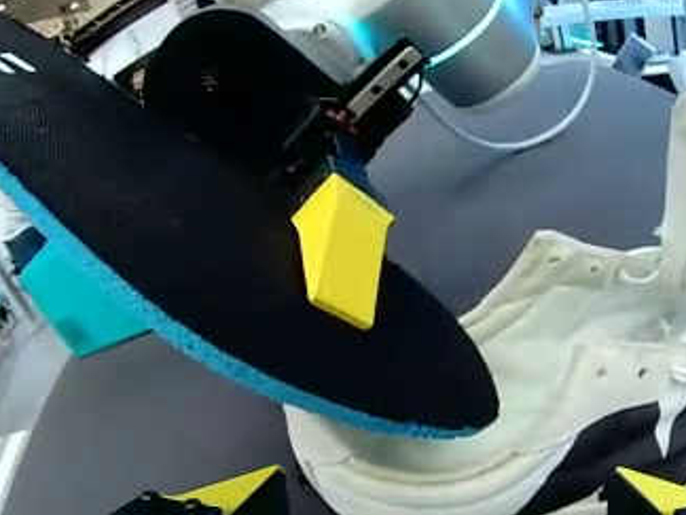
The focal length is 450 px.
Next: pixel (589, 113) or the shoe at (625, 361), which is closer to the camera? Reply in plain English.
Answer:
In the depth comparison of pixel (589, 113) and the shoe at (625, 361), the closer one is the shoe at (625, 361).
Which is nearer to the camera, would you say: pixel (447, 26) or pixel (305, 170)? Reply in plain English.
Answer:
Between pixel (305, 170) and pixel (447, 26), the nearer to the camera turns out to be pixel (305, 170).
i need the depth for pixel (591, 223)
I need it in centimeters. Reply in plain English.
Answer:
The distance from the camera to pixel (591, 223) is 34.9 cm.
